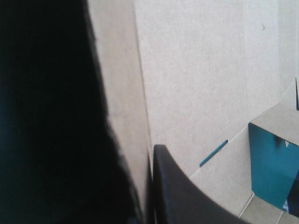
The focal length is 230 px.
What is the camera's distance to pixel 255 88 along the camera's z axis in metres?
0.309

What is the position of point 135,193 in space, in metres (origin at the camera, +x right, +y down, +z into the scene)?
(-0.004, 0.030, 0.075)

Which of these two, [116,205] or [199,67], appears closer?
[116,205]

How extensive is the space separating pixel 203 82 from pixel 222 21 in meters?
0.070

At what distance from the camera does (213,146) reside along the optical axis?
0.764 ft

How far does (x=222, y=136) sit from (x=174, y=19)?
0.439 ft

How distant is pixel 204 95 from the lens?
21.5 centimetres

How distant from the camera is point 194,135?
0.674 ft

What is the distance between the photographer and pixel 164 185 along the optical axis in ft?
0.260

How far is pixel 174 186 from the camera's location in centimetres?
7.8

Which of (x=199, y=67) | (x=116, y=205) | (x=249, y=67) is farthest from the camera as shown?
(x=249, y=67)

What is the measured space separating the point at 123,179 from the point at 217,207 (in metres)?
0.033

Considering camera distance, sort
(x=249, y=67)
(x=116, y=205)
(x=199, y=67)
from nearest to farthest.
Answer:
(x=116, y=205) < (x=199, y=67) < (x=249, y=67)

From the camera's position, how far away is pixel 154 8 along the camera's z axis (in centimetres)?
16.1

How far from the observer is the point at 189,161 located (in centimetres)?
20.3

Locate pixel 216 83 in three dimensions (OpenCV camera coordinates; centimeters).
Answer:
(6.8, -1.7, 23.0)

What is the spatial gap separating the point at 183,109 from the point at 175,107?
11 millimetres

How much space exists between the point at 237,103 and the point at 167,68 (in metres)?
0.133

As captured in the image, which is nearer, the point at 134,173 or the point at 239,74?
the point at 134,173

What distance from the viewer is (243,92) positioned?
0.281 m

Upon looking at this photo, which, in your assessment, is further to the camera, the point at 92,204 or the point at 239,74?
the point at 239,74

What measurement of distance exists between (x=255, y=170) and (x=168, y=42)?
233mm

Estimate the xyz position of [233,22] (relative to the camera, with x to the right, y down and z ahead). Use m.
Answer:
(0.093, -0.084, 0.252)
